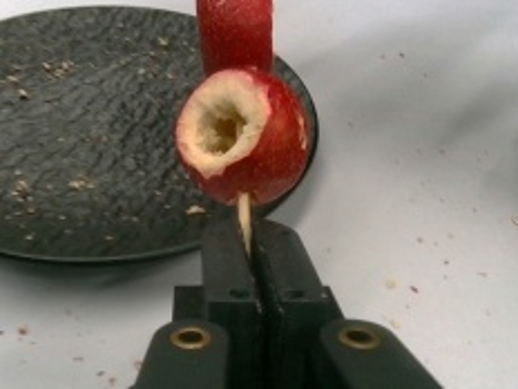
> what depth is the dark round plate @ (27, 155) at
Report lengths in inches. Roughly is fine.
~9 in.
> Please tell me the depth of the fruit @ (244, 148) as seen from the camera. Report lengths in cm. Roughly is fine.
~10 cm.
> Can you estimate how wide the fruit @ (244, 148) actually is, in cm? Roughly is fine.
~3 cm.
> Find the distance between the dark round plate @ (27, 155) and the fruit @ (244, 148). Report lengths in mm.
~159 mm.
